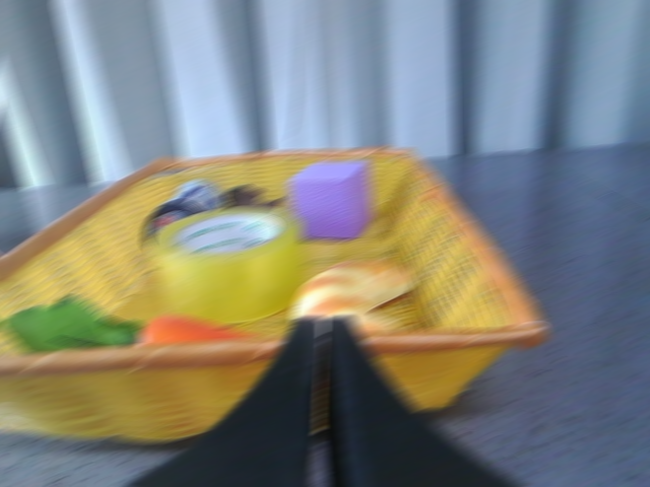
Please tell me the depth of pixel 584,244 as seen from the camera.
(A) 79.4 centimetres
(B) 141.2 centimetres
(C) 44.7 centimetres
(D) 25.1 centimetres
(C) 44.7 centimetres
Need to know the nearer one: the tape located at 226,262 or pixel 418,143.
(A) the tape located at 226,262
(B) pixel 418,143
(A) the tape located at 226,262
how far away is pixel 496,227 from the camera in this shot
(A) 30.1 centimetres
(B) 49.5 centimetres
(B) 49.5 centimetres
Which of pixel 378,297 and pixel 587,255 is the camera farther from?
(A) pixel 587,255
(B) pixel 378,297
(A) pixel 587,255
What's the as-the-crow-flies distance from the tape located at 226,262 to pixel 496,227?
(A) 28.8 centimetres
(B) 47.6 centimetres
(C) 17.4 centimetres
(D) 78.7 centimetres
(A) 28.8 centimetres
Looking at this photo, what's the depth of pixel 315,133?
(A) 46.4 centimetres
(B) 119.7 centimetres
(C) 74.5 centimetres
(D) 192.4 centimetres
(C) 74.5 centimetres
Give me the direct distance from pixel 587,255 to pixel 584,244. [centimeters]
2.5 centimetres
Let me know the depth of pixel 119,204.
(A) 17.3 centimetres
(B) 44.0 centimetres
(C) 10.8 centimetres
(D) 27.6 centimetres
(B) 44.0 centimetres
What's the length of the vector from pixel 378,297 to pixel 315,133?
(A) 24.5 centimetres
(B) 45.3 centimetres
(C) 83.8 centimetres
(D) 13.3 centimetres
(B) 45.3 centimetres
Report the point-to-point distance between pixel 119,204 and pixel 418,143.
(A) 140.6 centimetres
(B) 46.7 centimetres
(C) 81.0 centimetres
(B) 46.7 centimetres
